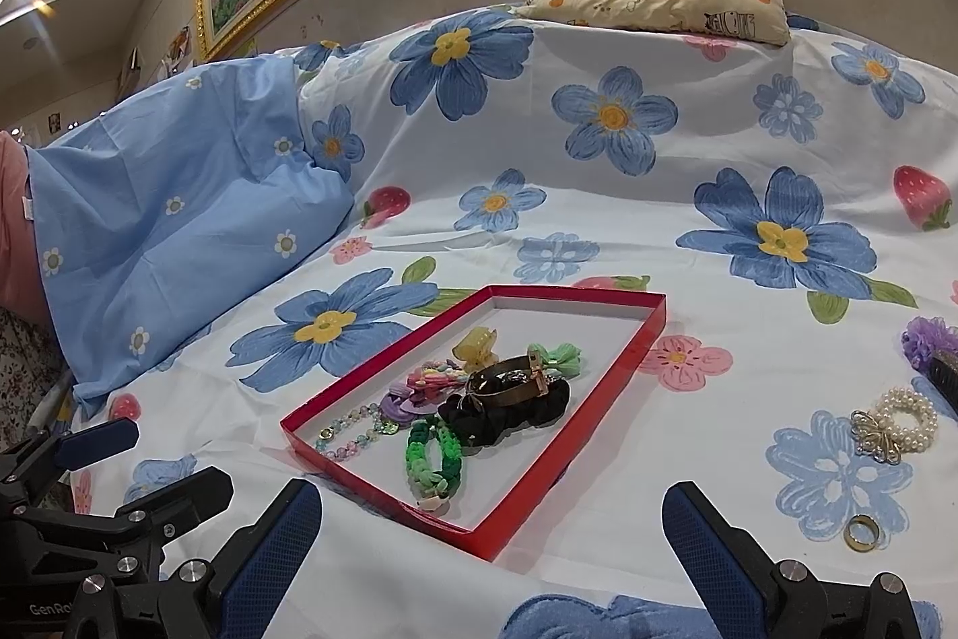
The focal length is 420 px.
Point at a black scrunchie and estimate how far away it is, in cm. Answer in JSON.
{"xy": [474, 425], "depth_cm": 26.2}
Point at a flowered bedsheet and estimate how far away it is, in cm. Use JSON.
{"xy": [822, 191], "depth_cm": 39.2}
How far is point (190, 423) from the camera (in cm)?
35.0
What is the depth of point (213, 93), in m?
0.619
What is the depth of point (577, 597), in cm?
13.1
